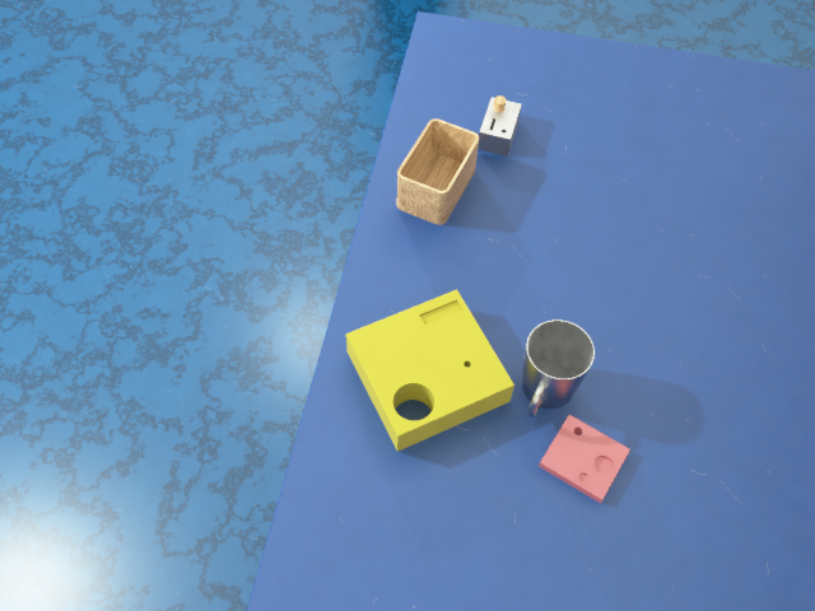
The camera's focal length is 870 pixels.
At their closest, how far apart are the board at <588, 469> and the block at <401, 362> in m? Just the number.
0.07

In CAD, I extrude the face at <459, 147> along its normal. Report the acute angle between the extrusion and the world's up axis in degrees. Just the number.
90

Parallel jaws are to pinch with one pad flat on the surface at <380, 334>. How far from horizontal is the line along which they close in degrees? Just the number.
90

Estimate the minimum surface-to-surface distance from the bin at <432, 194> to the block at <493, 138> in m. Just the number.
0.03

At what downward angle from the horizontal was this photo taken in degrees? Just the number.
59

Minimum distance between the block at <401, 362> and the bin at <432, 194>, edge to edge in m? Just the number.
0.14

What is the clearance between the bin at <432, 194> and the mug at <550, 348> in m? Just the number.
0.25

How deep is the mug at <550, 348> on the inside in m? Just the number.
0.09

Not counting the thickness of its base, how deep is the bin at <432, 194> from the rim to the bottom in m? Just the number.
0.07

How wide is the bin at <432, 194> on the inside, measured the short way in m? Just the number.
0.07

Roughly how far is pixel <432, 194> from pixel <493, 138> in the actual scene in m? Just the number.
0.17

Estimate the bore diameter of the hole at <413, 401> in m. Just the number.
0.05

